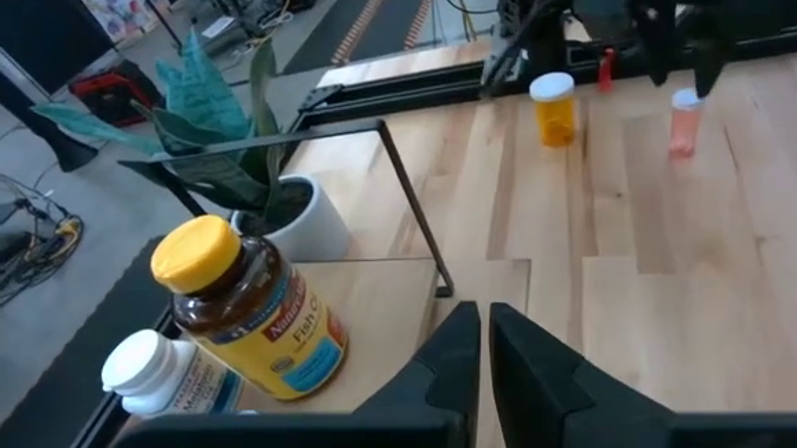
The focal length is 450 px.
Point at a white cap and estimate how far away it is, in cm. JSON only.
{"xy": [551, 87], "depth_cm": 45.9}
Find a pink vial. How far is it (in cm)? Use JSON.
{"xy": [685, 101], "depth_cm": 40.3}
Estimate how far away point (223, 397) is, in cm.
32.0
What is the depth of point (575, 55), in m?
0.569
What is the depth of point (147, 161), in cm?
35.1
